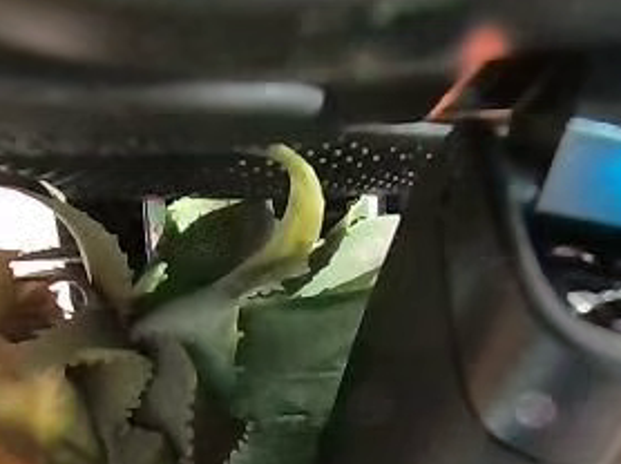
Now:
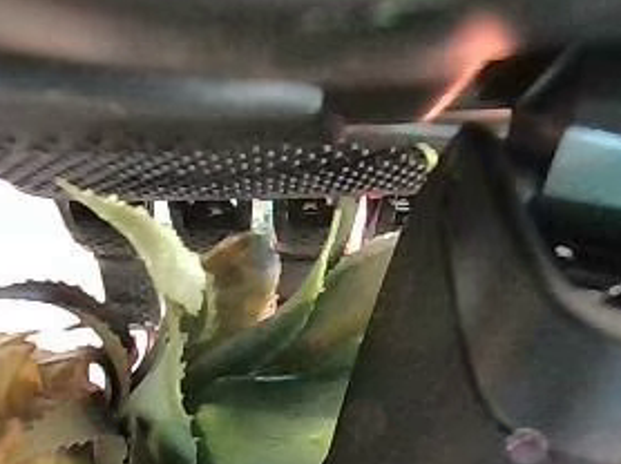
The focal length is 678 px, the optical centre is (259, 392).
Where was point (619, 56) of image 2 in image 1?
on the gripper
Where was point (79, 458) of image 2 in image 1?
moved
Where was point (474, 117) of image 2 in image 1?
on the gripper
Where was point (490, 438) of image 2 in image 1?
on the gripper
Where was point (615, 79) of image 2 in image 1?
on the gripper
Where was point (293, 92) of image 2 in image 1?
on the gripper
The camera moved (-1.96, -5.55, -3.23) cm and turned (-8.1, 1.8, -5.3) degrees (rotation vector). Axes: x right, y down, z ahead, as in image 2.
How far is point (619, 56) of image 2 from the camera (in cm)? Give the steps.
Match in image 1: it moves with the camera, so can't triangulate
Estimated depth ≈ 5.0 cm
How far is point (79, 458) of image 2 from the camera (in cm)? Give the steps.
Match in image 1: it moved, so can't triangulate
Estimated depth ≈ 10.0 cm
